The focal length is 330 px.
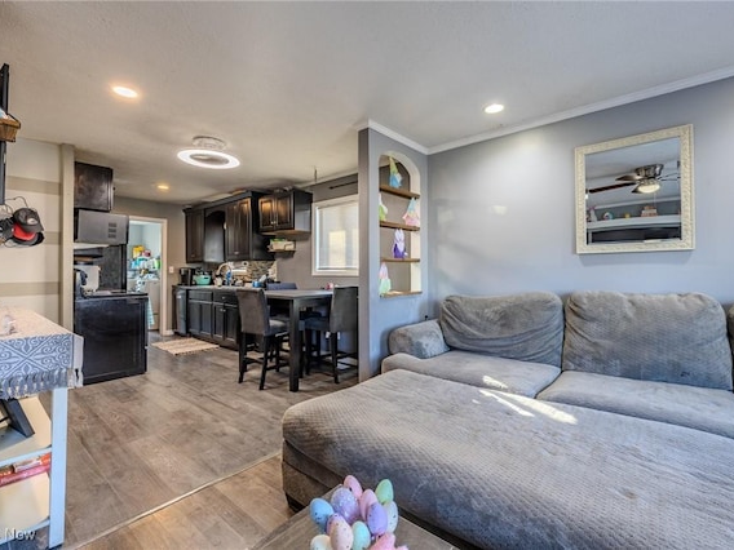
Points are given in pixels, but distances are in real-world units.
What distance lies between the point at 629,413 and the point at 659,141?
1903 mm

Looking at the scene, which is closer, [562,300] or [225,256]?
[562,300]

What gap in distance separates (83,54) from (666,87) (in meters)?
3.68

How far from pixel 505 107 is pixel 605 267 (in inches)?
57.0

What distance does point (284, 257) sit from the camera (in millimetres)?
5326

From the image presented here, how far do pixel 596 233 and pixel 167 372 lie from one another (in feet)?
14.7

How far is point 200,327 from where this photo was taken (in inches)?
218

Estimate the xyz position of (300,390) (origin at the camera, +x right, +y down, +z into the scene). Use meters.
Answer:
(-0.64, 1.12, 3.25)

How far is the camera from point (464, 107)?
257 cm

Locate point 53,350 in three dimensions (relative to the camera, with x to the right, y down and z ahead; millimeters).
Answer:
(-1254, 304, 1384)

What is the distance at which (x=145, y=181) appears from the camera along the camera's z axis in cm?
472

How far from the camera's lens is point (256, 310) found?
325cm

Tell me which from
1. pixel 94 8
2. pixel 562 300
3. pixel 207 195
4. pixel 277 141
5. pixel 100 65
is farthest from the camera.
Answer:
pixel 207 195

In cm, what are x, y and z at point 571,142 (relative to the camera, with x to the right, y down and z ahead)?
(164, -106, 263)

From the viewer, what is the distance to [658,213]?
2.28 meters

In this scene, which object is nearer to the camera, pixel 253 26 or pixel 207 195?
pixel 253 26

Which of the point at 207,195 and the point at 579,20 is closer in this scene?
the point at 579,20

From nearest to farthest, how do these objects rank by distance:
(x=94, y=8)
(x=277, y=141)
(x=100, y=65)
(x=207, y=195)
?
(x=94, y=8)
(x=100, y=65)
(x=277, y=141)
(x=207, y=195)

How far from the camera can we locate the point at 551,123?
2.71 meters

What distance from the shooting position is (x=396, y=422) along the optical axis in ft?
4.72

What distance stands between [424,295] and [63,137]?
3.73 meters

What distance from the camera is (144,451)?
218 cm

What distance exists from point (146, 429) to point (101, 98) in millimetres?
2407
